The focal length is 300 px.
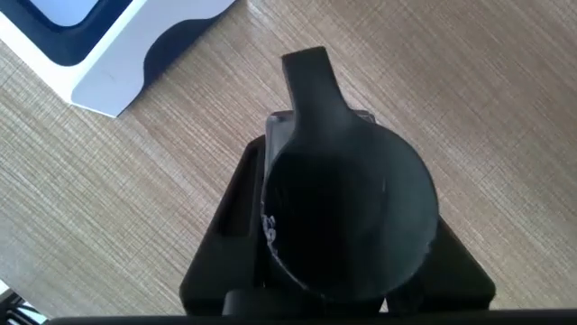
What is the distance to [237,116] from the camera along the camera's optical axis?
175 mm

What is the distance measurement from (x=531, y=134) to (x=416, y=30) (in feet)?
0.324

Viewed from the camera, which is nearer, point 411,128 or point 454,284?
point 454,284

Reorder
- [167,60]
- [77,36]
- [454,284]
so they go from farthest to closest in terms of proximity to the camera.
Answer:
[167,60]
[77,36]
[454,284]

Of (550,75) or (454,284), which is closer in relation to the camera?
(454,284)

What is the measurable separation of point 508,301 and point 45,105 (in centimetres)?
31.2

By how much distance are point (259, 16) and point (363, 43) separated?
6.4 cm

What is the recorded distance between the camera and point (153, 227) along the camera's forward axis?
6.97 inches

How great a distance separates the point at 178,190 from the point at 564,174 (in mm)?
243

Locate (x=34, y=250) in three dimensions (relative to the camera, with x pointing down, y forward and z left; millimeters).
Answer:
(53, 174, 151)

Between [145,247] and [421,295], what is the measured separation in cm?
16.2

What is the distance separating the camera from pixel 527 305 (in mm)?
189

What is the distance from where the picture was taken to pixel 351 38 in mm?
175

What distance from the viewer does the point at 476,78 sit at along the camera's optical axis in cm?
17.9

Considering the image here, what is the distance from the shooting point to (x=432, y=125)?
7.10 inches

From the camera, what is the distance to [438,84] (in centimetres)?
17.9

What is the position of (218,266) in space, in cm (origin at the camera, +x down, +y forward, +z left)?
(2.6, 7.3, 1.7)

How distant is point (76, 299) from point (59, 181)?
73 millimetres

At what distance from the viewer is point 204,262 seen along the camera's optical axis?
2.92 inches

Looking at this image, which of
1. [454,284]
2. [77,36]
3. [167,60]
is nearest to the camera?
[454,284]

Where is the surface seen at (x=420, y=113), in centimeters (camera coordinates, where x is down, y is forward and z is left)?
(-3.0, 18.0, -8.2)

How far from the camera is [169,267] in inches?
7.05
